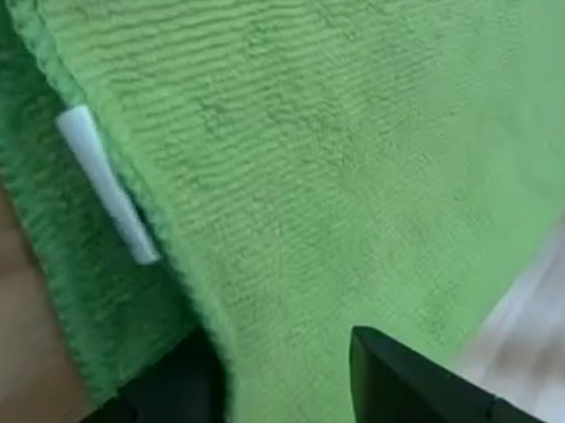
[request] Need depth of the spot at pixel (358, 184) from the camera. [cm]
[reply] 13.5 cm
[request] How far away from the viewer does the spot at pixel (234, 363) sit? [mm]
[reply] 101 mm
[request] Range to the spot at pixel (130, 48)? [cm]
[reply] 8.9 cm
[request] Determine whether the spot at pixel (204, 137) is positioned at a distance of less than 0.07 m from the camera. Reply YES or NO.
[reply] NO
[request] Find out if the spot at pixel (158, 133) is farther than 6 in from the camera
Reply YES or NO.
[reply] NO
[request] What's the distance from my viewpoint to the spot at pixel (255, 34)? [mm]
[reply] 110 mm
